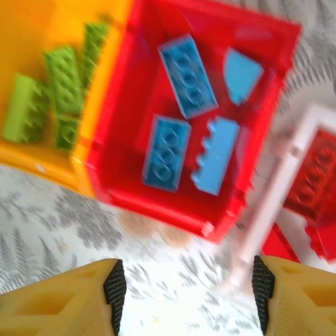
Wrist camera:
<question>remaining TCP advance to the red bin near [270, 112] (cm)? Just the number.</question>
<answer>11.8</answer>
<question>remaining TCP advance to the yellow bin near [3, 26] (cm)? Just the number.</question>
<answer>19.0</answer>
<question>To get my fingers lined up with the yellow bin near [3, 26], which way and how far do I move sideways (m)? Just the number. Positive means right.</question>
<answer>-0.151</answer>
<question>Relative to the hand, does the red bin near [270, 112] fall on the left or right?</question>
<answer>right</answer>
